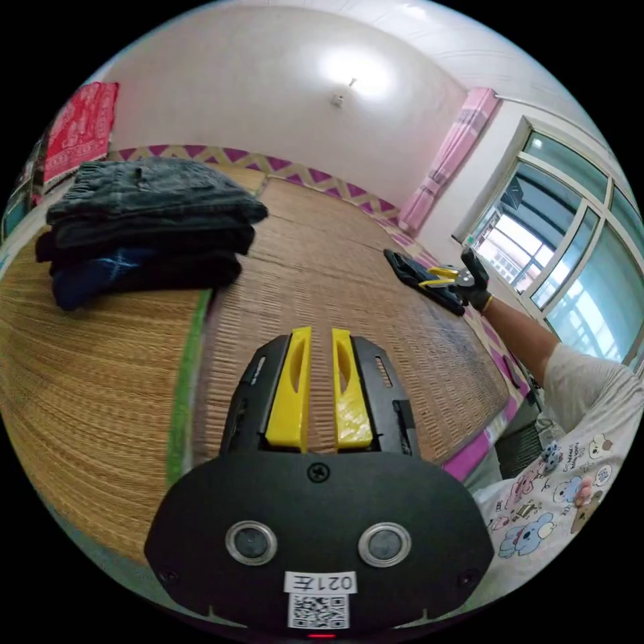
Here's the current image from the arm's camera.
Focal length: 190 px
How far would I have to move to get from the point at (233, 231) to the point at (367, 216) in a straight line (m)? Just the number.

1.946

what depth is the point at (263, 231) at
Answer in m. Just the number.

0.687

What's the camera depth reading for the point at (367, 216) (m)? Just the number.

1.887

Tell me how far into the scene the point at (288, 186) sits, measured from the camera. Answer in m. Just the number.

1.545

From the camera, how far is the point at (331, 298) (m)? Just the number.

0.566

What's the distance between the point at (210, 212) and the point at (238, 206) (m)? Just the number.

0.069

